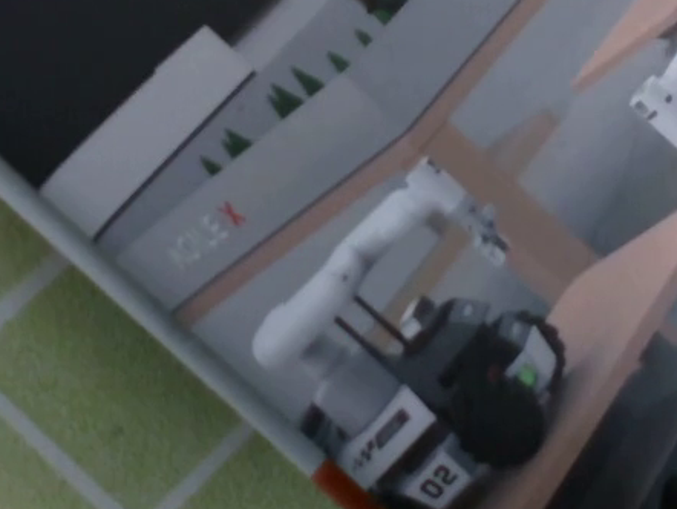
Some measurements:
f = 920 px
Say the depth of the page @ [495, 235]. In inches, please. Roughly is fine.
Somewhere near 6 inches.

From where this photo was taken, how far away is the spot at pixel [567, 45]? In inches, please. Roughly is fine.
It's roughly 6 inches from the lens.

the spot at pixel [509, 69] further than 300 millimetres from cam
No

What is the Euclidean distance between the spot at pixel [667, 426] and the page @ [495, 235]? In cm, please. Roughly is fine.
Around 4 centimetres, point to point.

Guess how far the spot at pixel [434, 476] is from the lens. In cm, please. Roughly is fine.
13 centimetres, roughly.

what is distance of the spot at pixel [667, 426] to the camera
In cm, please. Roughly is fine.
The camera is 14 centimetres from the spot at pixel [667, 426].

